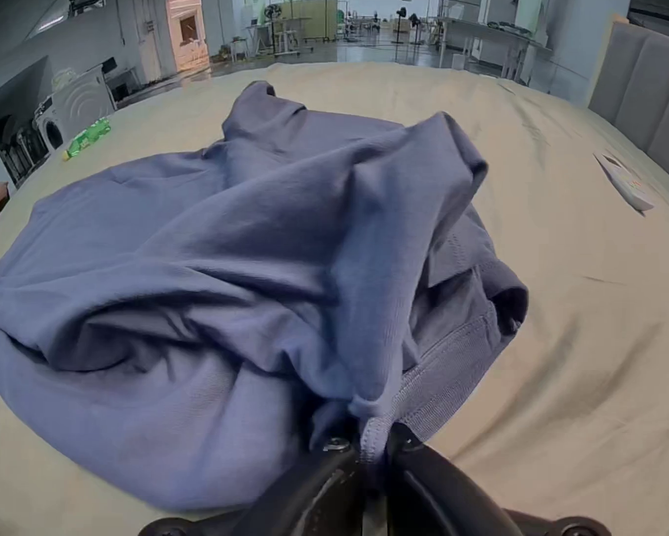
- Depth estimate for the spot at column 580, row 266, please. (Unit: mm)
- Approximately 144 mm.
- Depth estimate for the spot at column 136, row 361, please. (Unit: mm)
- Approximately 122 mm.
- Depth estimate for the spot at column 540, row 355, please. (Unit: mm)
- Approximately 109 mm.
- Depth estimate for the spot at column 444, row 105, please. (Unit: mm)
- Approximately 351 mm.
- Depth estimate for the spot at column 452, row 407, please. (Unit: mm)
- Approximately 100 mm.
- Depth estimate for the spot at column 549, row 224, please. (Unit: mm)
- Approximately 172 mm.
